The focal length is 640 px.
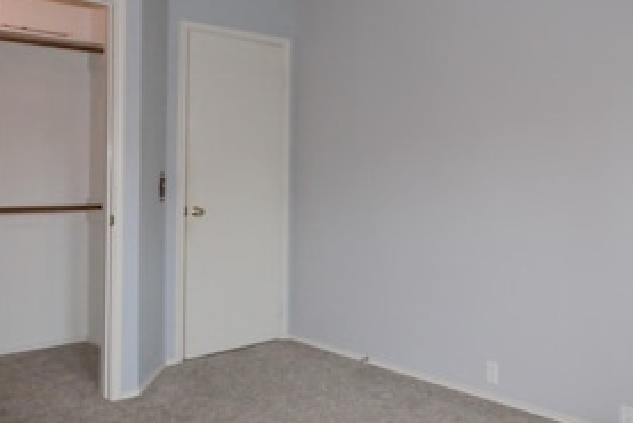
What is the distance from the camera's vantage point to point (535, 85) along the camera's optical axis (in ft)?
11.0

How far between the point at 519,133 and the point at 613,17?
73 centimetres

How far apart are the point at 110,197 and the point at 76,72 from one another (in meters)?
1.51

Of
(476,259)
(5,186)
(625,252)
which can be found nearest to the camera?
(625,252)

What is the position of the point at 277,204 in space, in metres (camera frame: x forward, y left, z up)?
(4.68, 0.28, 0.06)

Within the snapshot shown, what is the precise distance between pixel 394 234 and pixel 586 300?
1.26m

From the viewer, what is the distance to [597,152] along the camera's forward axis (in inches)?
123

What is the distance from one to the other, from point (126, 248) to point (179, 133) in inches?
37.3

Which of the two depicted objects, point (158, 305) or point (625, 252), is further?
point (158, 305)

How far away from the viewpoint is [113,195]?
11.4 ft

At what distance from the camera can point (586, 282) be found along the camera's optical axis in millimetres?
3191

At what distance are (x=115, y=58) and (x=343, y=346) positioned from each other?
237 cm

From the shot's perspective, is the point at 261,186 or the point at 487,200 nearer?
the point at 487,200

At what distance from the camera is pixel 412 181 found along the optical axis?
13.0ft

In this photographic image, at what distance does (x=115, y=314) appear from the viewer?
139 inches

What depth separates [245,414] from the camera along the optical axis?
132 inches

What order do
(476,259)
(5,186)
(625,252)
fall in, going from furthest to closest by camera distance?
(5,186), (476,259), (625,252)

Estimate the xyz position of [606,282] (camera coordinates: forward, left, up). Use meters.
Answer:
(3.12, -1.40, -0.34)

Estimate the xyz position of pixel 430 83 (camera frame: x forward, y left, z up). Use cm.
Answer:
(383, -69, 78)

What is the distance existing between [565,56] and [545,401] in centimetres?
178

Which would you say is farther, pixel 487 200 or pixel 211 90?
pixel 211 90

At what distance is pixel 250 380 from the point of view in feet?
12.7

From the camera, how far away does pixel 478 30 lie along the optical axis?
3.57 metres
